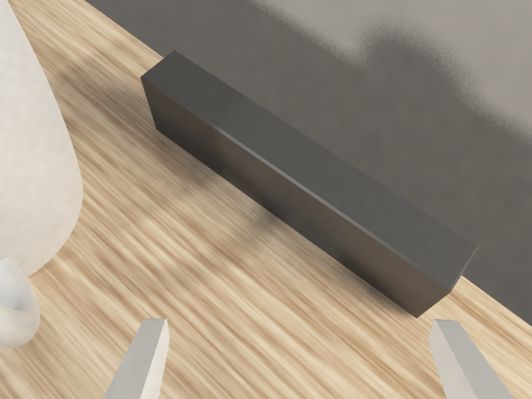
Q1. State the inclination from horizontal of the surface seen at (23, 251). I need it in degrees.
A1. 82

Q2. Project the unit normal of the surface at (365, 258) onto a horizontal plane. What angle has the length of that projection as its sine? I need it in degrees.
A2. 90

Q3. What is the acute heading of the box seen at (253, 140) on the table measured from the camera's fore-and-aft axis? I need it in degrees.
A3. 54

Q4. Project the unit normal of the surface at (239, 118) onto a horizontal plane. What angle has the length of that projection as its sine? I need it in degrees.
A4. 0

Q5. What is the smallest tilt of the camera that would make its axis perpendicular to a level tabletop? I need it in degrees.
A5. 28

